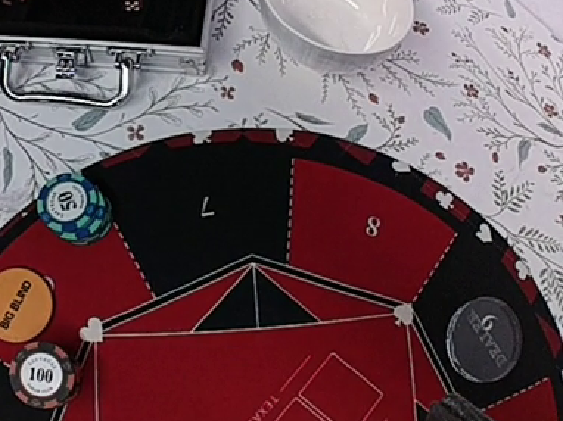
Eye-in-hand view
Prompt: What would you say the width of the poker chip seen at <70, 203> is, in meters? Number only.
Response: 0.050

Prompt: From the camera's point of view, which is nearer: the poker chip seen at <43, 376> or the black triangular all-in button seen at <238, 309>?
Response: poker chip

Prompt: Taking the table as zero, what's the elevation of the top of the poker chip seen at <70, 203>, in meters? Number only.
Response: 0.020

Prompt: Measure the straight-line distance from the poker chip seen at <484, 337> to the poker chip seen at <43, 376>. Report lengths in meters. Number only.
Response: 0.285

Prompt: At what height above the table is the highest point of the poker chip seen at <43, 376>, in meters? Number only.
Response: 0.026

